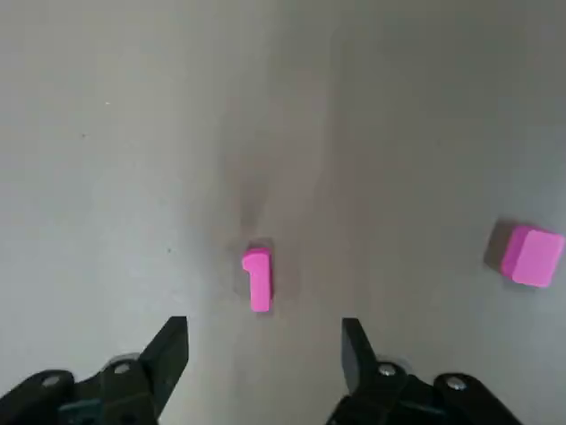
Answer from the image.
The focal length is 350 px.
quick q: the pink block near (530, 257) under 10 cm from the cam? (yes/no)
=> no
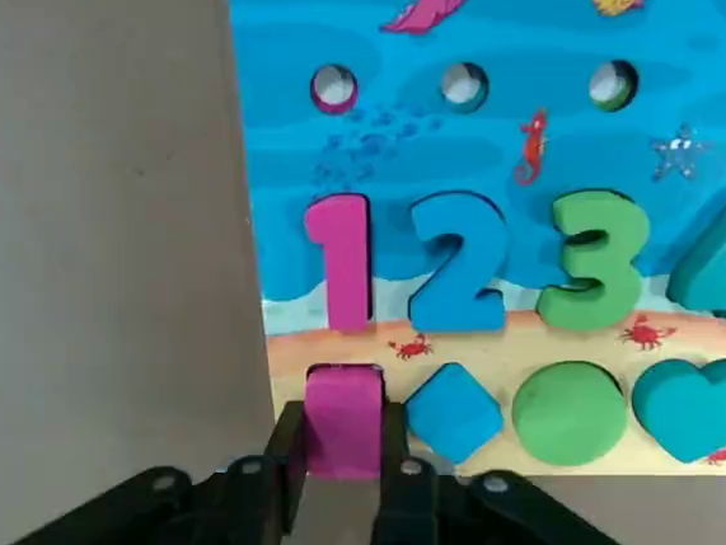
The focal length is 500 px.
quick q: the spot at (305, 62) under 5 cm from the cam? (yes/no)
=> no
